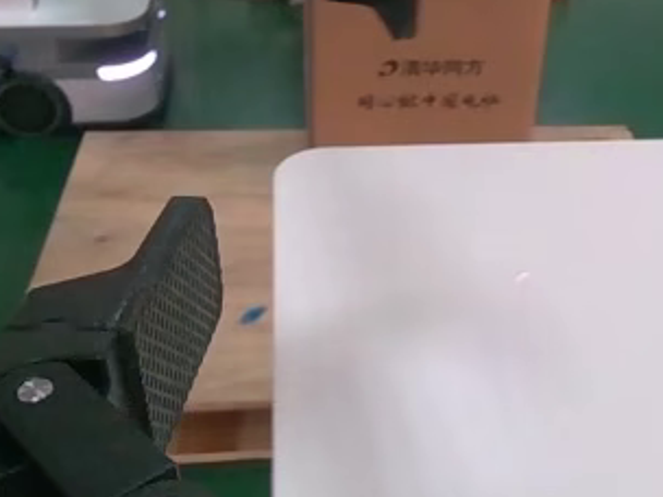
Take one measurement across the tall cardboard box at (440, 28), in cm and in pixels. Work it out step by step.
Actual span ~ 41.7 cm
Opposite edges: (306, 31), (546, 26)
Apparent span = sqrt((546 - 306)**2 + (31 - 26)**2) = 240 px
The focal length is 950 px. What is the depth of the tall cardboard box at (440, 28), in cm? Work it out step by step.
Depth = focal length * actual span / apparent span = 950 * 41.7 / 240 = 165.1 cm
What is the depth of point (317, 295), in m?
0.724
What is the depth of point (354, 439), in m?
0.610
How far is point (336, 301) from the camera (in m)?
0.719
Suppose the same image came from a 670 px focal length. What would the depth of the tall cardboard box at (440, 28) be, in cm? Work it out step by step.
Depth = focal length * actual span / apparent span = 670 * 41.7 / 240 = 116.4 cm
